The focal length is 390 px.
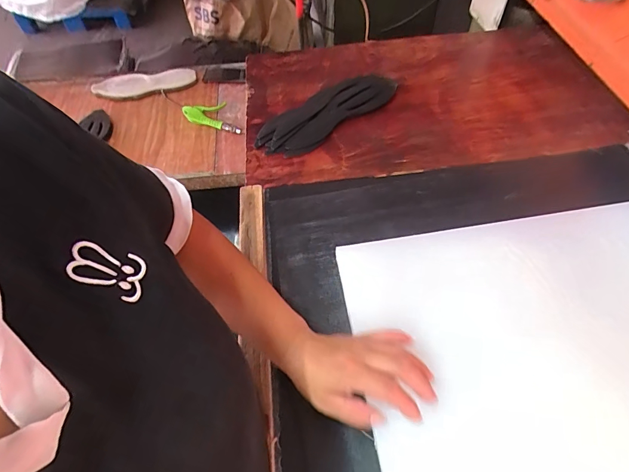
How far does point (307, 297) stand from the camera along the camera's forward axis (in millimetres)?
496

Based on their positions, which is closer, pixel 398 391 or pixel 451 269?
pixel 398 391

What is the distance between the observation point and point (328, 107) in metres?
0.690

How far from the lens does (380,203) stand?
0.571 meters

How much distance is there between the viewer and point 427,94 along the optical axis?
2.363ft

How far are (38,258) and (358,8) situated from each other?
206.9 centimetres

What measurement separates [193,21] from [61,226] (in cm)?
255.1

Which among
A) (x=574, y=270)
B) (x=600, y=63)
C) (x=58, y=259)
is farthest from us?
(x=600, y=63)

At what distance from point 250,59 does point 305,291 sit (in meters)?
0.623

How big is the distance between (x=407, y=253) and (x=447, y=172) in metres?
0.183

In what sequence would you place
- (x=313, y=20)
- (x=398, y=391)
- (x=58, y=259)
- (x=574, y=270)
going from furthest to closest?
(x=313, y=20) → (x=574, y=270) → (x=398, y=391) → (x=58, y=259)

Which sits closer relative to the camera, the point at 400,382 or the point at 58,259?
the point at 58,259

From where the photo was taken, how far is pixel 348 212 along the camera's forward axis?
56.4 centimetres

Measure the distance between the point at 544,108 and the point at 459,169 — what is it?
0.244 m

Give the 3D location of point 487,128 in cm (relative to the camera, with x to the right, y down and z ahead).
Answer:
(29.5, -18.4, 66.8)

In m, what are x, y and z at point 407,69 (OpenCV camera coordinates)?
(0.187, -0.336, 0.787)

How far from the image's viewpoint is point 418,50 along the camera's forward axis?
810mm

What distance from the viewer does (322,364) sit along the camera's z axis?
34.7 centimetres

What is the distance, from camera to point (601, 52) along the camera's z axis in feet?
2.020

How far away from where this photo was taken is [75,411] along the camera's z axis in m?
0.171

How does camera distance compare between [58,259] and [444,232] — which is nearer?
[58,259]

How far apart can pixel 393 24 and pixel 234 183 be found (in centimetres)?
135.7

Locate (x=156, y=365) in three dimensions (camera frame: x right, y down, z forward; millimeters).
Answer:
(-86, 71, 214)
